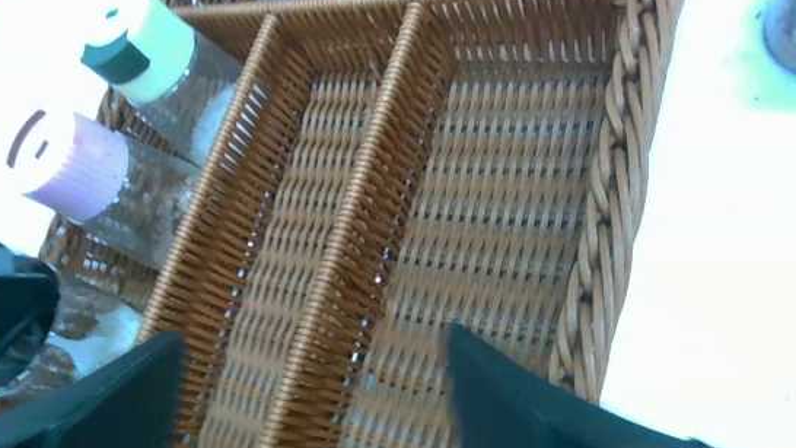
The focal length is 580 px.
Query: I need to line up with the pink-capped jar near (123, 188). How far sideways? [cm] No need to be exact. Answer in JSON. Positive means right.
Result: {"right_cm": -9}
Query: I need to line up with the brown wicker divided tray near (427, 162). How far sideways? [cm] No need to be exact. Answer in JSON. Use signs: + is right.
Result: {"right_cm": 5}
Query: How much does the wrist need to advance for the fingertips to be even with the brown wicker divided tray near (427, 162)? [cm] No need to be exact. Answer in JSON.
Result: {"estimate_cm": 14}
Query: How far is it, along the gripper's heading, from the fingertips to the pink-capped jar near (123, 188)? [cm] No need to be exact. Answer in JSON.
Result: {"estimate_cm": 12}
